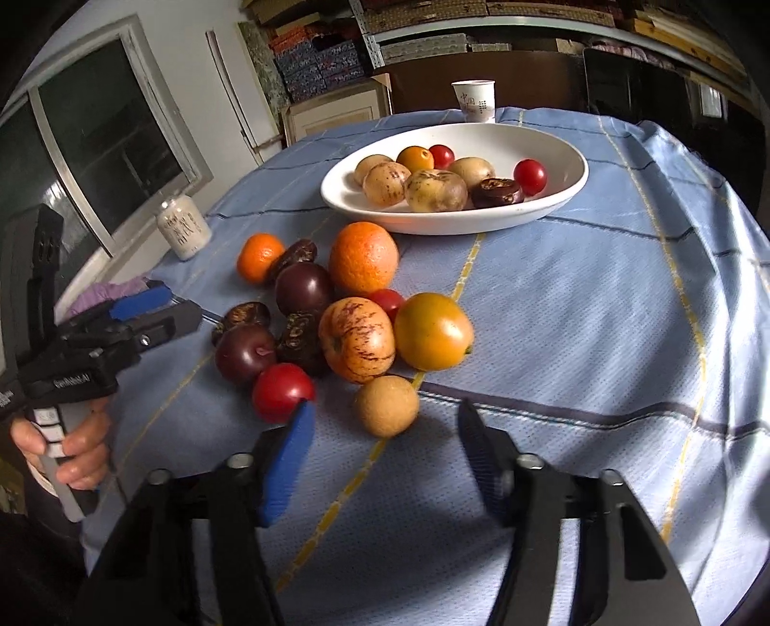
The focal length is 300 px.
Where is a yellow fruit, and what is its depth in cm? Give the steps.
Position in the image: (433, 330)
Edges: (428, 292), (439, 370)
Size in pixels = sqrt((439 - 428)**2 + (370 - 292)**2) = 79 px
Real size ~ 3.7 cm
Distance = focal length * real size / size in pixels = 300 * 3.7 / 79 = 14.1 cm
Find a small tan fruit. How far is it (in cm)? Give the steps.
Position in the image: (386, 406)
Edges: (355, 407), (419, 407)
Size in pixels = 419 - 355 = 64 px
Real size ~ 2.8 cm
Distance = focal length * real size / size in pixels = 300 * 2.8 / 64 = 13.1 cm
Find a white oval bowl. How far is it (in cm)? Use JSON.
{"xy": [568, 190], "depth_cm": 16.1}
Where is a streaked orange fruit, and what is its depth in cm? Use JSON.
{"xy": [356, 339], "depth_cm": 12.7}
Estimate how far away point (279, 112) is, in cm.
128.6
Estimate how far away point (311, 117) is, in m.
1.233
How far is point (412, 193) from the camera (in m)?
0.196
